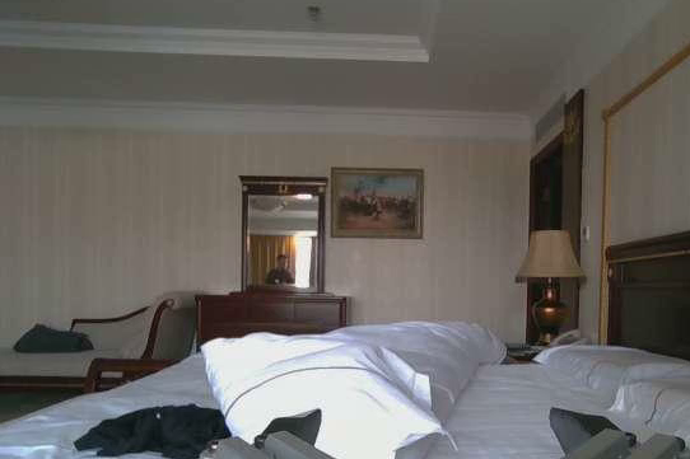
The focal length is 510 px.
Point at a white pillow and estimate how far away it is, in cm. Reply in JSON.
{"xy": [267, 376], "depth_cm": 92.4}
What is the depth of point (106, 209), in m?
4.180
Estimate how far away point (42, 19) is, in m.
3.106
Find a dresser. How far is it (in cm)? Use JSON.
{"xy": [233, 315], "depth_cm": 380.4}
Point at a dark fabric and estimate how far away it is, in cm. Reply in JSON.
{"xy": [176, 431], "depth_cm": 95.0}
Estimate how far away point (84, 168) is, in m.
4.160
